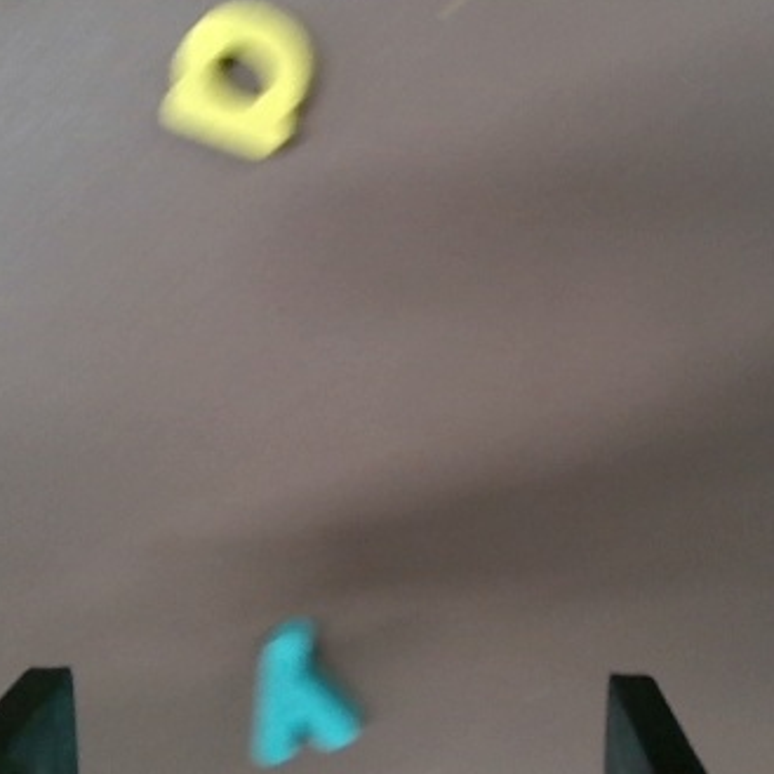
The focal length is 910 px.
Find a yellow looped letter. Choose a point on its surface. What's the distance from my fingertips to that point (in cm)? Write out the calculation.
Where the fingertips would meet: pixel (348, 695), depth ≈ 16.4 cm
Yellow looped letter: pixel (248, 31), depth ≈ 17.7 cm
Ahead = object depth - fingertip depth = 17.7 - 16.4 = 1.3 cm
Right of the fingertips ≈ -2.0 cm
Down from the fingertips ≈ -12.4 cm
Straight-line distance = √(ahead² + right² + down²) = √(1.3² + (-2.0)² + (-12.4)²) = 12.6 cm
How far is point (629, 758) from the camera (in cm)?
13.1
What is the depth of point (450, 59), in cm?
18.6
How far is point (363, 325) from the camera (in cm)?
19.9
